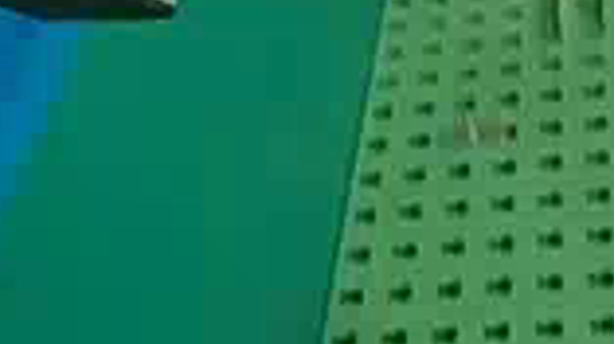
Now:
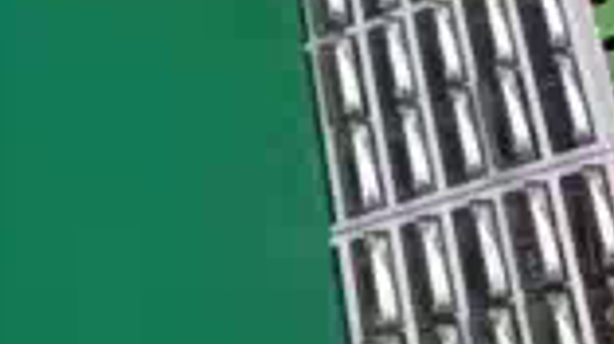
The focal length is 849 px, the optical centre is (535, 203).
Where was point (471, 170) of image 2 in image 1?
out of view
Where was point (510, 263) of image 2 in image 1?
out of view
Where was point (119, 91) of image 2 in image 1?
out of view
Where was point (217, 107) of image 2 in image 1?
out of view
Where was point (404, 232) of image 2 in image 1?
out of view
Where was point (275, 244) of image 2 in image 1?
out of view
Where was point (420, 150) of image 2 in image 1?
out of view
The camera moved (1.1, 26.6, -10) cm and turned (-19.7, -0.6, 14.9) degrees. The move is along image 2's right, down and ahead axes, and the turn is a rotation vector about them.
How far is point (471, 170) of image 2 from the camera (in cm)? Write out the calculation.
Same point in image 1: out of view, so can't triangulate
Estimated depth ≈ 62.2 cm
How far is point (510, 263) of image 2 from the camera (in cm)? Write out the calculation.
Same point in image 1: out of view, so can't triangulate
Estimated depth ≈ 59.5 cm
